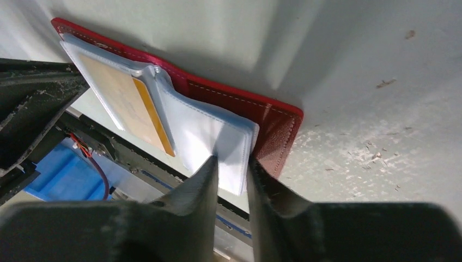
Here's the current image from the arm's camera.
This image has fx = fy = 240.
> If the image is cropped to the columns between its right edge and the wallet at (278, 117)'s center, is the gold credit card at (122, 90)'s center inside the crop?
no
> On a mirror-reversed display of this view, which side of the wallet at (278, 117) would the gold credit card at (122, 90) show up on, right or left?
right
